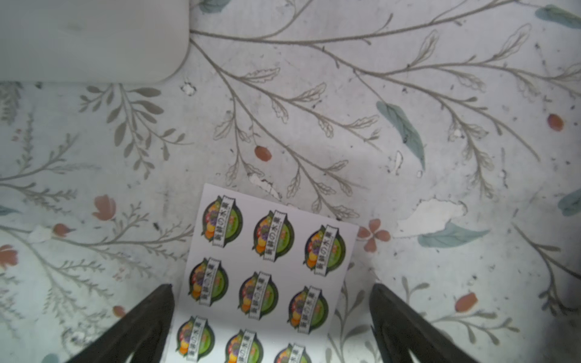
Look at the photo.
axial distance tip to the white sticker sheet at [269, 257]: 0.7 cm.
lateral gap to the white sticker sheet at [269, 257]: Left 0.3 cm.
